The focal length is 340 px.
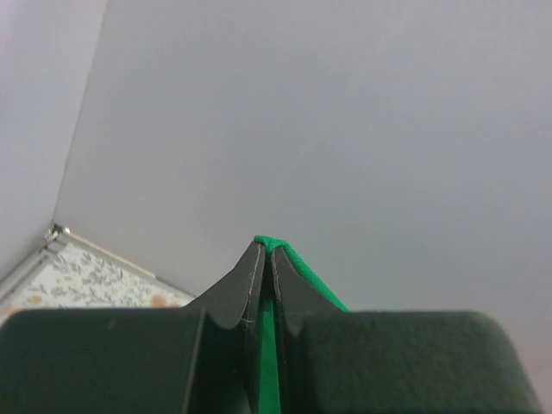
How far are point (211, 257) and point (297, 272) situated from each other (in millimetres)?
679

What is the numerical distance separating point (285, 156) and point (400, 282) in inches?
15.28

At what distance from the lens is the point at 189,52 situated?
0.536 metres

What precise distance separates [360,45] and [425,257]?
0.440m

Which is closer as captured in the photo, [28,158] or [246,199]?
[28,158]

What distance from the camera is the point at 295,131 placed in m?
0.589

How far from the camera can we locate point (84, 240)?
2.540 ft

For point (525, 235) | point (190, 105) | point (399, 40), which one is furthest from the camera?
point (525, 235)

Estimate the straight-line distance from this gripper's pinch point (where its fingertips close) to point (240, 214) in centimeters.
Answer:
55.0

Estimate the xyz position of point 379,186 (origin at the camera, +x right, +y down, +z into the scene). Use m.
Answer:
(0.205, -0.043, 0.626)

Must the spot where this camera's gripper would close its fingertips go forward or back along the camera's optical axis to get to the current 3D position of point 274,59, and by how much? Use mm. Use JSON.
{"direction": "forward", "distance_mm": 380}

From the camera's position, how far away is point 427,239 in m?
0.676

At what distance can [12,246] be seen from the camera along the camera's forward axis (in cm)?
61.6

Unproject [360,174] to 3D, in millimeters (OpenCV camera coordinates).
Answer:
(166, -65, 619)

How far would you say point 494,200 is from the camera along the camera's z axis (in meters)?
0.614

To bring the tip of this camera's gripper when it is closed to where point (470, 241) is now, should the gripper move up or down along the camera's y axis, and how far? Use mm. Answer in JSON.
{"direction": "down", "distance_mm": 45}

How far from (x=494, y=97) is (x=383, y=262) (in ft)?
1.200

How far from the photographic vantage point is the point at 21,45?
1.243 feet

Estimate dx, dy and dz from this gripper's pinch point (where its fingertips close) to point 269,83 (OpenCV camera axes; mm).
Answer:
(2, -225, 400)

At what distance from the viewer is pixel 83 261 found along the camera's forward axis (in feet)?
2.415

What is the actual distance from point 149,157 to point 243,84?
23.4cm

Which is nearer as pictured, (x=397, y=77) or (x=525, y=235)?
(x=397, y=77)

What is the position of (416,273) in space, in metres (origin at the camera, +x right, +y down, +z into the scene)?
(0.317, 0.137, 0.727)

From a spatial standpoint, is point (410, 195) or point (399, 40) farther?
point (410, 195)

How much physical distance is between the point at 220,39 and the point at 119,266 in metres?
0.541

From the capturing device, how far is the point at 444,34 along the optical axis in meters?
0.487

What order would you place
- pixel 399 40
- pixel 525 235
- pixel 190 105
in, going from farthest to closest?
pixel 525 235, pixel 190 105, pixel 399 40
